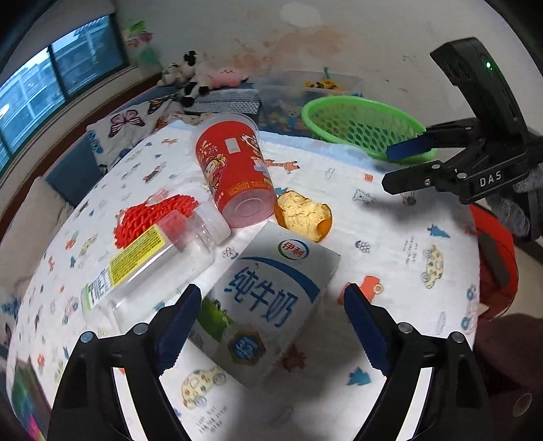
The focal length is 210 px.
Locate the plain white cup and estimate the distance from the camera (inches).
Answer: no plain white cup in this image
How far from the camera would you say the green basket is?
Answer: ~17.3 inches
